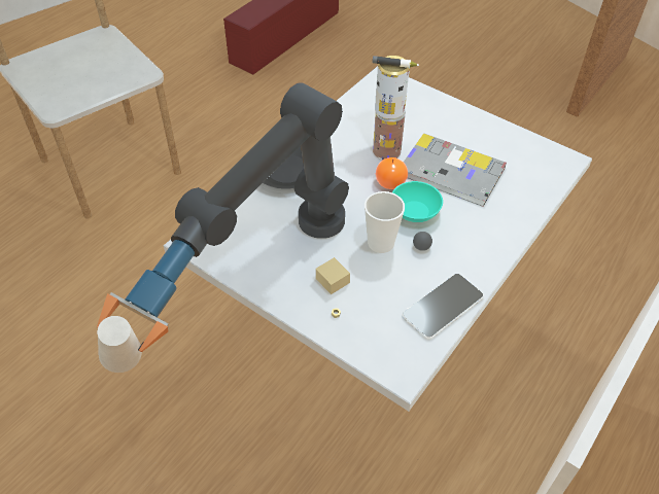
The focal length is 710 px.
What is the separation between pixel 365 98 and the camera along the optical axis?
176.8cm

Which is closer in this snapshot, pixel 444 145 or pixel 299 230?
pixel 299 230

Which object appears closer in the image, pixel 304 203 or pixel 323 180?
pixel 323 180

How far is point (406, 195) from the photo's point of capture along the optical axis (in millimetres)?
1528

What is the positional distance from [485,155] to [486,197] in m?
0.132

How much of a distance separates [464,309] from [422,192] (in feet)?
1.002

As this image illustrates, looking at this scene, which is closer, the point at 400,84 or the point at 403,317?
the point at 403,317

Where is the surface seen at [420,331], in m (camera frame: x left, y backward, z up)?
(-0.170, -1.309, -0.158)

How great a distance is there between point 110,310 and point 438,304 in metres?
0.596

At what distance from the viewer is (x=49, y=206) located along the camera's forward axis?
267.2cm

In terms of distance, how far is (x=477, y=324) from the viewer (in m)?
2.338

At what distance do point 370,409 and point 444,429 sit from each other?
22.8 centimetres

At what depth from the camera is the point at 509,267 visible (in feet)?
4.660

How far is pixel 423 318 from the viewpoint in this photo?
1328mm

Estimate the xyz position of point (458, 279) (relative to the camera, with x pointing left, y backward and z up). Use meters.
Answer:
(-0.255, -1.389, -0.064)

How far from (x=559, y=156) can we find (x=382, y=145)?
1.377ft

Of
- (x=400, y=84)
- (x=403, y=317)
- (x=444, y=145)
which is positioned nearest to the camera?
(x=403, y=317)

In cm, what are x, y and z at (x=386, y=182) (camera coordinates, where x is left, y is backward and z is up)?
(-12.4, -152.3, 13.9)

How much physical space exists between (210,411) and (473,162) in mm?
1106

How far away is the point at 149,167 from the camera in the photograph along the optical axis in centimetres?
281.4

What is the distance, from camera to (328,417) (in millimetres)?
2119

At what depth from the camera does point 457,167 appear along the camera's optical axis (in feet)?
5.192

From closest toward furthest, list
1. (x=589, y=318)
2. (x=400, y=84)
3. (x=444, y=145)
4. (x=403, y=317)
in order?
(x=403, y=317) → (x=400, y=84) → (x=444, y=145) → (x=589, y=318)
